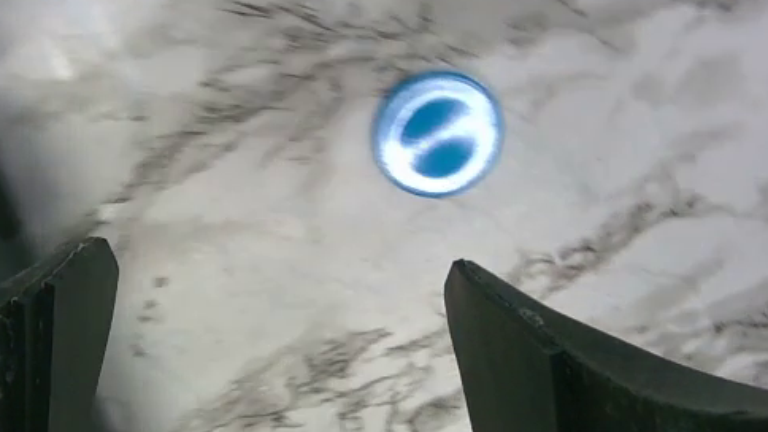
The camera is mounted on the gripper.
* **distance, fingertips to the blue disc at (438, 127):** 12 centimetres
